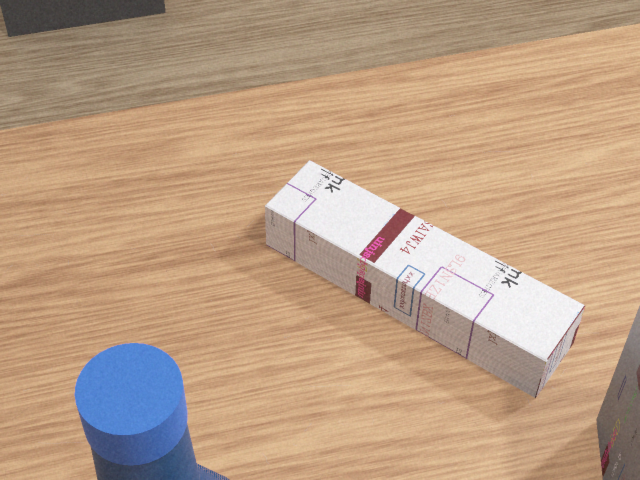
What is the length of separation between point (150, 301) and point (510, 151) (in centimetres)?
26.7

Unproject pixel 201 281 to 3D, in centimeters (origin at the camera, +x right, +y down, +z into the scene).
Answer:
(-7.4, 2.6, 72.5)

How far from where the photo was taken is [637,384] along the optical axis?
57.4 cm

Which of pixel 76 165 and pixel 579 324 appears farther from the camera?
pixel 76 165

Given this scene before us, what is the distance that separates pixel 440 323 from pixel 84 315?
21.5cm

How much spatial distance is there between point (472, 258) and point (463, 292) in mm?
26

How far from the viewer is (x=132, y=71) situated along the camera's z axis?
2.22 m

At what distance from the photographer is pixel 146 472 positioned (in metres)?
0.33

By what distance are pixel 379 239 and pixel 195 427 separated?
155 mm

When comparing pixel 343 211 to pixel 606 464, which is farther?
pixel 343 211

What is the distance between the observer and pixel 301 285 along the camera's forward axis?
72.4cm

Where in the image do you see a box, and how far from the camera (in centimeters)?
(424,277), 67.8 centimeters

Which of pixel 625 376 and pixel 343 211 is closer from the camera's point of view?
pixel 625 376

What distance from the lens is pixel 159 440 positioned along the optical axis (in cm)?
32.3

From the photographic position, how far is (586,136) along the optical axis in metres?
0.81

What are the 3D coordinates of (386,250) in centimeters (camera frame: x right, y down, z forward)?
(3.9, 0.6, 69.1)

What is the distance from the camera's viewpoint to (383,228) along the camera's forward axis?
70.1 centimetres

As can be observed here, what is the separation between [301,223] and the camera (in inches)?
27.69
